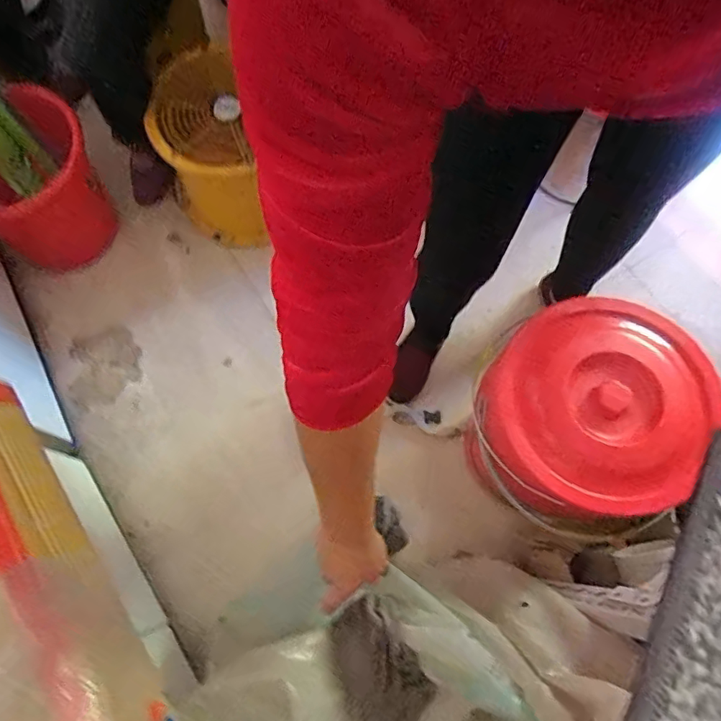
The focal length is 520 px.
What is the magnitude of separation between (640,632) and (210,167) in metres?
1.098

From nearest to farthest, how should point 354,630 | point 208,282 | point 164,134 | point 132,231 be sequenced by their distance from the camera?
point 354,630, point 164,134, point 208,282, point 132,231

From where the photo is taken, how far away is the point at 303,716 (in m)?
0.580

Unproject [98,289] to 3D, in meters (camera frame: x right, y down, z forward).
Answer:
(-0.641, -0.170, 1.250)

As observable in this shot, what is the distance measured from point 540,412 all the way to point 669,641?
68.0 cm

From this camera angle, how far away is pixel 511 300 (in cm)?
125.5

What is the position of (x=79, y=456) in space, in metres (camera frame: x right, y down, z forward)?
(-0.607, 0.207, 1.074)

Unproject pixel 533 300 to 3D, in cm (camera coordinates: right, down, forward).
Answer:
(40.3, -13.5, 126.1)

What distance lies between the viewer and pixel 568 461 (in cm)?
75.3

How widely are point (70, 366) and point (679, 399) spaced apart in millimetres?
1183

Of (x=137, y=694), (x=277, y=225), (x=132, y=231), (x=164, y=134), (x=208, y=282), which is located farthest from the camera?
(x=132, y=231)

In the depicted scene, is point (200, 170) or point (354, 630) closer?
point (354, 630)

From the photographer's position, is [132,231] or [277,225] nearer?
[277,225]

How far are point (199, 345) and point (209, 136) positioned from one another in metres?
0.430

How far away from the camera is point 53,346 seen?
3.764 feet

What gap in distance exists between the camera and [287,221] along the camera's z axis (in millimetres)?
304

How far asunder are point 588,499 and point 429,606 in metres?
0.271

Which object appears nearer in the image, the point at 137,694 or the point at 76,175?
the point at 137,694

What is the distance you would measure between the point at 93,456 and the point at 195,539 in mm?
290

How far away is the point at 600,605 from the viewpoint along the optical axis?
2.100 feet

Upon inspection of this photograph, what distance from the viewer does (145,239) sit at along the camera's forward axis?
1.354m

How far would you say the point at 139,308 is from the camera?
1.288 meters

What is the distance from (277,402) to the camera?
1147 mm
